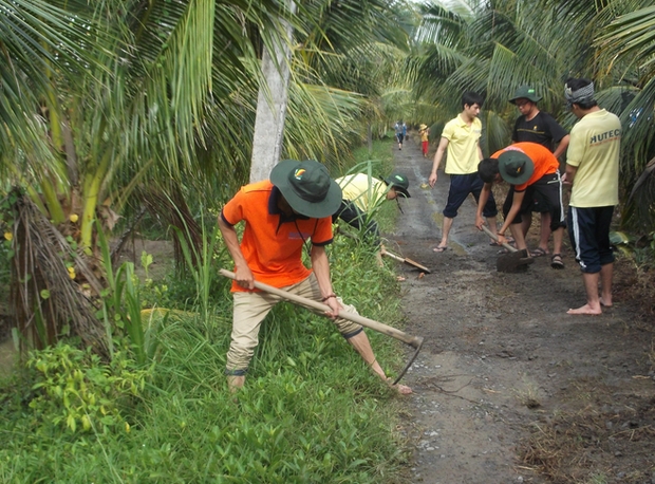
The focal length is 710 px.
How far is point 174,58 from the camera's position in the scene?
429 cm

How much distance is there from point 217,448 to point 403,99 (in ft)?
129

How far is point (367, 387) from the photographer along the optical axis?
14.6 feet

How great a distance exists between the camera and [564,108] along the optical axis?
13672 millimetres

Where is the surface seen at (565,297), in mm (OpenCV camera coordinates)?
(2214, 516, 6590)

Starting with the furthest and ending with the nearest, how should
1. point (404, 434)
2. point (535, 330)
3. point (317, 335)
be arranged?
1. point (535, 330)
2. point (317, 335)
3. point (404, 434)

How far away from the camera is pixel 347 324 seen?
4355mm

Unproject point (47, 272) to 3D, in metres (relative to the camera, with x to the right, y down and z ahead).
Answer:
(-1.60, 0.17, 4.04)

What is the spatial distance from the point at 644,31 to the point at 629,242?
12.1ft

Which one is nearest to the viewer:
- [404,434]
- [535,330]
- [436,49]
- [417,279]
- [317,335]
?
[404,434]

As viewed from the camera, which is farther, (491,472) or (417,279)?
(417,279)

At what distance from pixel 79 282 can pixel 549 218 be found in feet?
18.3

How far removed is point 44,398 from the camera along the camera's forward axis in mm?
4125

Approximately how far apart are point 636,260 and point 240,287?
472cm

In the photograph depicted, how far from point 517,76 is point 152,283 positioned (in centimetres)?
916

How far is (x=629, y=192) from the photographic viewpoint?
7.39 m

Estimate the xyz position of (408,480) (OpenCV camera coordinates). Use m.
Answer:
(0.40, 1.19, 3.54)

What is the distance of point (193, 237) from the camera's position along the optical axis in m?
5.64

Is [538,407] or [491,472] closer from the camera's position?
[491,472]

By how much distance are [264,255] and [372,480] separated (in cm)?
147

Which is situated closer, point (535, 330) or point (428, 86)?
point (535, 330)

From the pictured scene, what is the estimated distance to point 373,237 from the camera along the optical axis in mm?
7203

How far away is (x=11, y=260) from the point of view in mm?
4027
